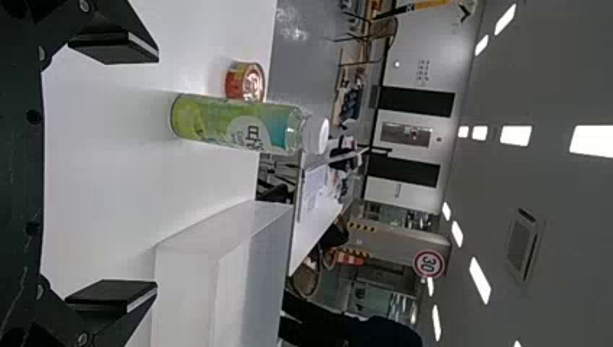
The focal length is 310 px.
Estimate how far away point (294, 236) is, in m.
1.33
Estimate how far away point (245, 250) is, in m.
0.42
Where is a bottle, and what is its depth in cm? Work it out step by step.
Position in the image: (269, 127)
Opposite edges: (171, 114), (327, 136)
Size in pixels = sqrt((327 - 171)**2 + (136 - 114)**2) = 158 px
True size ~ 18.0 cm
Depth = focal length * true size / size in pixels = 310 * 18.0 / 158 = 35.3 cm
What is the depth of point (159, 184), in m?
0.37
